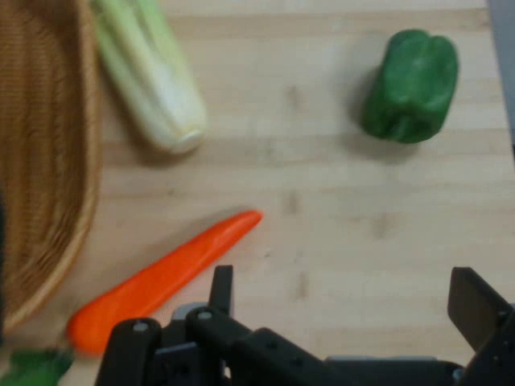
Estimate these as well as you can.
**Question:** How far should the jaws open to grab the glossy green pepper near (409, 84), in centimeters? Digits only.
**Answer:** 6.1

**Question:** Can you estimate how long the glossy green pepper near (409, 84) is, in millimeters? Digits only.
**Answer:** 90

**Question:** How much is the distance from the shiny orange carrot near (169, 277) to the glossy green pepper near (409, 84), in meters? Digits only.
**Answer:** 0.235

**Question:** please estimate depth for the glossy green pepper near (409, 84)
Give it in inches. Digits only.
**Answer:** 14.7

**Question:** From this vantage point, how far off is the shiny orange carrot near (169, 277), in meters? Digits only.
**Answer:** 0.369

